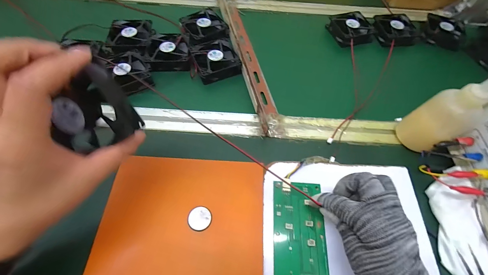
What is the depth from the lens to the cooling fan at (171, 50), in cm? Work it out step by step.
Edge pixels: (145, 53), (189, 53)
Actual size parallel to the image plane ~ 8.6 cm
Size in the image = 189 - 145 = 44 px
Focal length ~ 220 px
Depth = focal length * actual size / size in the image = 220 * 8.6 / 44 = 43.0 cm
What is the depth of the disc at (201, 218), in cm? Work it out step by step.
Edge pixels: (200, 205), (199, 231)
Actual size parallel to the image plane ~ 3.3 cm
Size in the image = sqrt((200 - 199)**2 + (231 - 205)**2) = 26 px
Depth = focal length * actual size / size in the image = 220 * 3.3 / 26 = 27.9 cm
